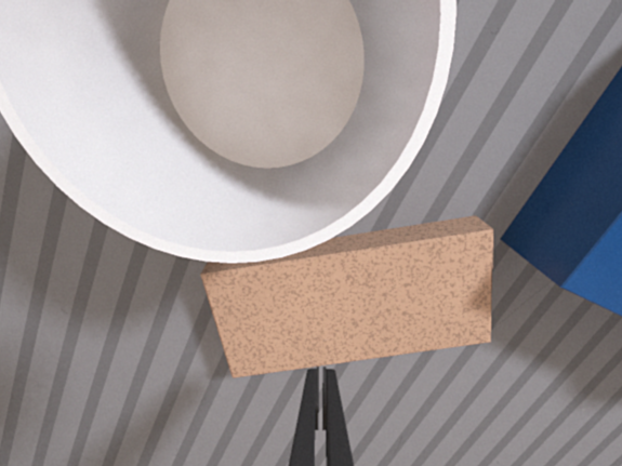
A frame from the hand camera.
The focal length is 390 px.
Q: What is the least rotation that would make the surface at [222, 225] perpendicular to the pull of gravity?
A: Approximately 89°
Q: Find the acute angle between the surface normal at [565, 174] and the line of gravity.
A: Approximately 90°
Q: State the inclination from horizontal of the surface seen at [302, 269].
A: Approximately 0°
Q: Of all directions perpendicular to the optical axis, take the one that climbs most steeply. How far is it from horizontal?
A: Approximately 20°
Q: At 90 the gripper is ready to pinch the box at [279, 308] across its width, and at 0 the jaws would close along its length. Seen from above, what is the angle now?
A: Approximately 10°
